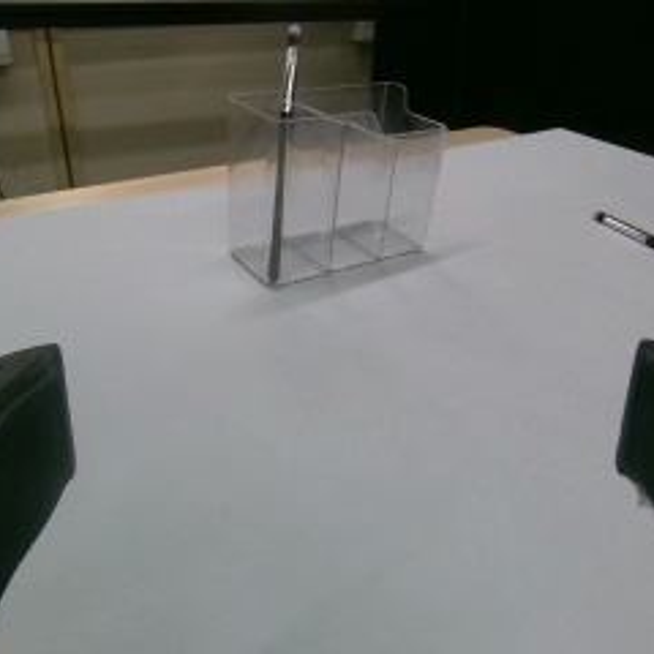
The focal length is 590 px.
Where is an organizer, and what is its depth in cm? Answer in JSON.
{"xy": [355, 145], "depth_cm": 33.4}
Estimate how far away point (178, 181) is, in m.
0.566
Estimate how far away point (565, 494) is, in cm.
23.4
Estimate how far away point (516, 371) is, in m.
0.301
